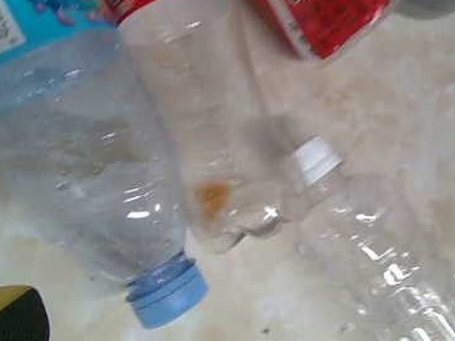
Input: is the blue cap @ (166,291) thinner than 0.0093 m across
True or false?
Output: false
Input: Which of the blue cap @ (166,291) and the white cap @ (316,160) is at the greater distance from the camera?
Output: I think the white cap.
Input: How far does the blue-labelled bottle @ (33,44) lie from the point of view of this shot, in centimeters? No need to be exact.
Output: Its depth is about 17 cm.
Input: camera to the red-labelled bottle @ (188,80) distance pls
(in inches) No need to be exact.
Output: About 11 in from the camera.
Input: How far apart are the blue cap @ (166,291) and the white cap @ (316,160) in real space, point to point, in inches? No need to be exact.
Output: ~4 in
